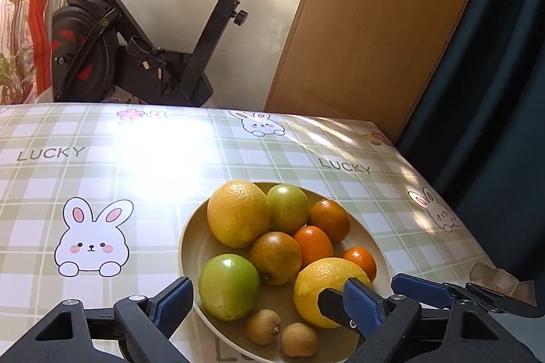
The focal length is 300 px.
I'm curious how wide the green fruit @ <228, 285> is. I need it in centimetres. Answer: 4.3 centimetres
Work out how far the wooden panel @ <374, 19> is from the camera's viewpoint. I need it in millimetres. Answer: 473 millimetres
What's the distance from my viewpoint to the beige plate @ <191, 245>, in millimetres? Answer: 244 millimetres
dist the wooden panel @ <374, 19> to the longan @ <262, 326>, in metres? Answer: 0.567 metres
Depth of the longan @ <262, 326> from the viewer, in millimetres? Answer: 203 millimetres
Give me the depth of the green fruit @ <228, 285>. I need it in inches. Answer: 7.9 inches
